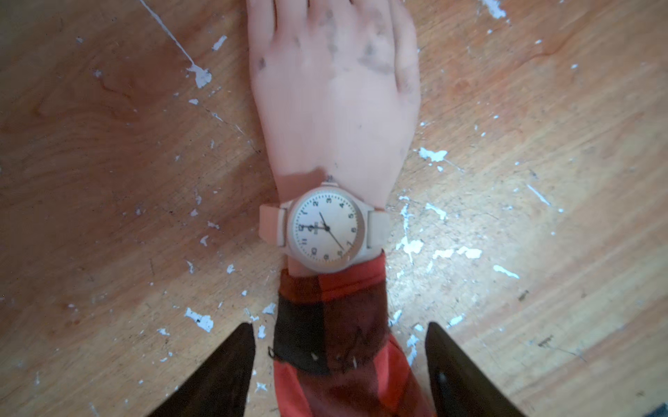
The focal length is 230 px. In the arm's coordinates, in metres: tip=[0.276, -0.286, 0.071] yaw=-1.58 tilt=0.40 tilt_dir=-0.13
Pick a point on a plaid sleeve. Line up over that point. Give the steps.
Plaid sleeve: at (342, 369)
Where the gripper would land: (337, 321)
Offset right in the picture ≈ 0.002 m
Offset up in the picture ≈ -0.020 m
Picture right, in the arm's axes = (cos(yaw), sin(yaw)) = (cos(-1.58), sin(-1.58)) = (-0.009, -1.000)
Picture up, in the arm's axes = (-sin(yaw), cos(yaw)) = (1.000, -0.009)
Move = offset right × picture right + offset up × picture up = 0.002 × (-0.009, -1.000) + (-0.020) × (1.000, -0.009) = (-0.020, -0.002) m
Target = tip + move = (0.276, -0.286) + (-0.020, -0.002) = (0.256, -0.288) m
Length of the move = √((-0.020)² + (-0.002)²) = 0.02010 m
Already lined up (within 0.02 m)? 0.02010 ≥ 0.02, so no
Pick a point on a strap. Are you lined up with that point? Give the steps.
Strap: at (379, 218)
Where the gripper would land: (337, 321)
Offset right in the picture ≈ 0.019 m
Offset up in the picture ≈ 0.043 m
Picture right, in the arm's axes = (cos(yaw), sin(yaw)) = (cos(-1.58), sin(-1.58)) = (-0.009, -1.000)
Picture up, in the arm's axes = (-sin(yaw), cos(yaw)) = (1.000, -0.009)
Move = offset right × picture right + offset up × picture up = 0.019 × (-0.009, -1.000) + 0.043 × (1.000, -0.009) = (0.043, -0.019) m
Target = tip + move = (0.276, -0.286) + (0.043, -0.019) = (0.319, -0.305) m
Length of the move = √(0.043² + (-0.019)²) = 0.047 m
Lined up (within 0.02 m)? 0.047 ≥ 0.02, so no
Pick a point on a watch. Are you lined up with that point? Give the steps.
Watch: at (325, 228)
Where the gripper would land: (337, 321)
Offset right in the picture ≈ -0.005 m
Offset up in the picture ≈ 0.040 m
Picture right, in the arm's axes = (cos(yaw), sin(yaw)) = (cos(-1.58), sin(-1.58)) = (-0.009, -1.000)
Picture up, in the arm's axes = (-sin(yaw), cos(yaw)) = (1.000, -0.009)
Move = offset right × picture right + offset up × picture up = -0.005 × (-0.009, -1.000) + 0.040 × (1.000, -0.009) = (0.040, 0.005) m
Target = tip + move = (0.276, -0.286) + (0.040, 0.005) = (0.316, -0.281) m
Length of the move = √(0.040² + 0.005²) = 0.040 m
Lined up (within 0.02 m)? 0.040 ≥ 0.02, so no
